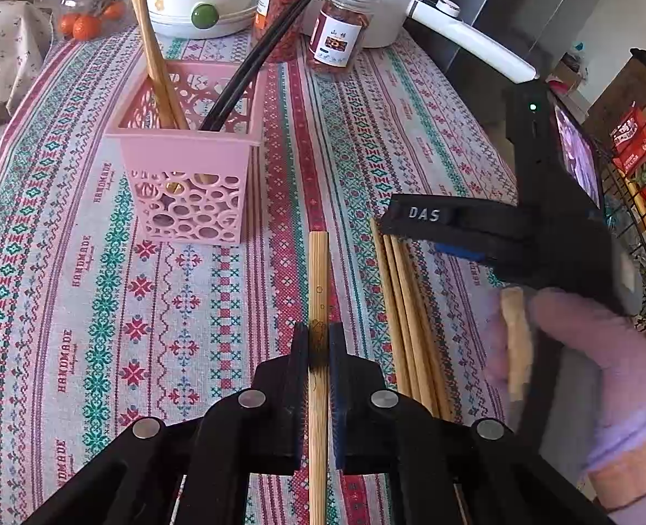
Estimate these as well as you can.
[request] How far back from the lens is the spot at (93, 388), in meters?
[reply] About 0.157 m from the camera.
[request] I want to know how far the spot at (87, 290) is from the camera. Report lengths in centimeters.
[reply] Roughly 18.3 cm from the viewpoint.
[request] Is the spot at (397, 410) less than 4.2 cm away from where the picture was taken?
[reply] no
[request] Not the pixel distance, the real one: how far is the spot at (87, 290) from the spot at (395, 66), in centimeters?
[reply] I'd say 47.1 cm.
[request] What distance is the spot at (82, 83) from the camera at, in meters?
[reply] Close to 0.262 m.
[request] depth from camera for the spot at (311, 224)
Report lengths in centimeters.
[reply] Maybe 25.5 cm.
